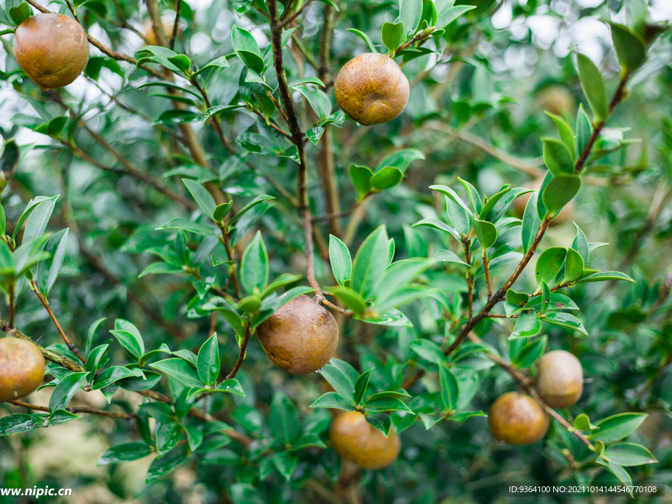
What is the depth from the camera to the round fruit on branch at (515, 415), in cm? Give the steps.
Edge pixels: (488, 418), (549, 418)
Physical span parallel to the image plane ≈ 3.4 cm
Span in the image = 549 - 488 = 61 px
Focal length ≈ 890 px
Distance = focal length · physical span / span in the image = 890 · 3.4 / 61 = 49.6 cm
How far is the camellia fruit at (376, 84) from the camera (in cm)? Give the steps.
Edge pixels: (334, 88), (409, 88)
Physical span parallel to the image plane ≈ 3.5 cm
Span in the image = 409 - 334 = 75 px
Distance = focal length · physical span / span in the image = 890 · 3.5 / 75 = 41.5 cm
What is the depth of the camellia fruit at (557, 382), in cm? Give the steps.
Edge pixels: (560, 350), (560, 408)
Physical span parallel to the image plane ≈ 3.3 cm
Span in the image = 408 - 350 = 58 px
Distance = focal length · physical span / span in the image = 890 · 3.3 / 58 = 50.6 cm
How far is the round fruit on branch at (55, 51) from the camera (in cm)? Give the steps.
Edge pixels: (47, 12), (47, 90)
Physical span parallel to the image plane ≈ 3.7 cm
Span in the image = 90 - 12 = 78 px
Distance = focal length · physical span / span in the image = 890 · 3.7 / 78 = 42.2 cm
